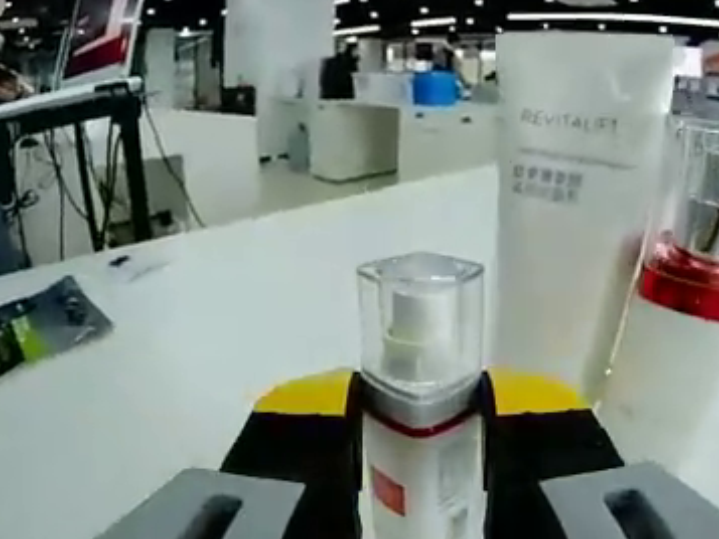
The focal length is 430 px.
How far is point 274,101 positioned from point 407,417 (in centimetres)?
454.8

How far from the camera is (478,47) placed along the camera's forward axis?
15.097 ft

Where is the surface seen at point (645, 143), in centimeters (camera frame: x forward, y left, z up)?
(8.9, -7.4, 3.0)

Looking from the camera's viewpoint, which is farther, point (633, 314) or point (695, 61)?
point (695, 61)

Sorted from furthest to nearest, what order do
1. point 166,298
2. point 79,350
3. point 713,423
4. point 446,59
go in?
point 446,59 > point 166,298 > point 79,350 > point 713,423

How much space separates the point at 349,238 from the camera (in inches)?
18.78

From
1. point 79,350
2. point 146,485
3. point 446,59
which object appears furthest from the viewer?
point 446,59

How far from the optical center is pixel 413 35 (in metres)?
4.937

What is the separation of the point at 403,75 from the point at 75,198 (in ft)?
8.539

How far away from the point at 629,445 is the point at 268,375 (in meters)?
0.206

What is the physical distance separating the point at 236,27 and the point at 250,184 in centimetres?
321.2

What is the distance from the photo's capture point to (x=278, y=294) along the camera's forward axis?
358 millimetres

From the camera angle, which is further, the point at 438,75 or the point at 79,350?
the point at 438,75

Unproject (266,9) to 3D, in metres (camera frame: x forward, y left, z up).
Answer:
(3.831, 1.074, 2.680)

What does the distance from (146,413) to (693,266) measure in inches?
10.23

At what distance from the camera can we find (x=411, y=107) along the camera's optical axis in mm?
2813

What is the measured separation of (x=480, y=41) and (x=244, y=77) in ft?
9.540

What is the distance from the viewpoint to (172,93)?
472.9 centimetres

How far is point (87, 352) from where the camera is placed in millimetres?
262

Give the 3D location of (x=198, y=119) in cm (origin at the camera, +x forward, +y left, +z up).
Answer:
(180.9, 77.3, 66.2)

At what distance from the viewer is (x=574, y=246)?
0.359 ft

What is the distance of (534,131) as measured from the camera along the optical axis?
11.3cm

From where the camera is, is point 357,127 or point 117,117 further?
point 357,127
